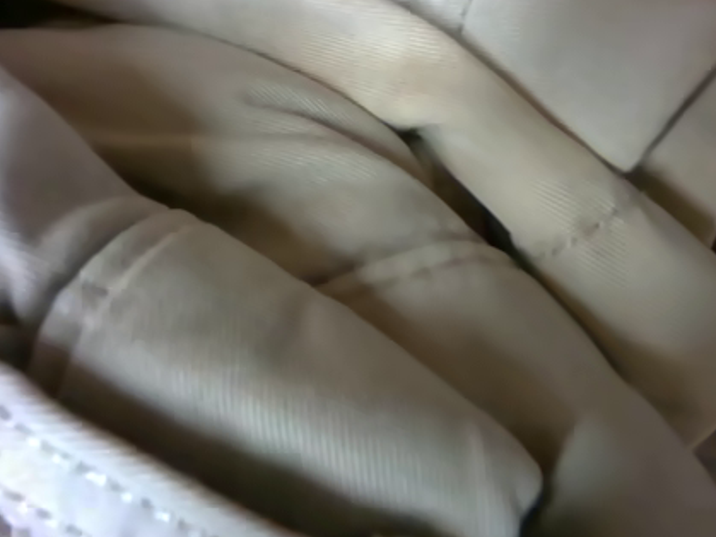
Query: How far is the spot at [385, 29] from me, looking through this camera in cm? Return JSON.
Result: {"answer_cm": 7.0}
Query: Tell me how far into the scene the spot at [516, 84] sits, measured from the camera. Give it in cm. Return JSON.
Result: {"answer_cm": 6.8}
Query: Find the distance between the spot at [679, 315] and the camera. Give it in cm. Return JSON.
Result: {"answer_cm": 6.4}
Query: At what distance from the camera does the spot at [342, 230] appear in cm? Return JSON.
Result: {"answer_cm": 6.8}
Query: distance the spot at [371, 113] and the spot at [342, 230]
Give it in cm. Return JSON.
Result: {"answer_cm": 1.7}
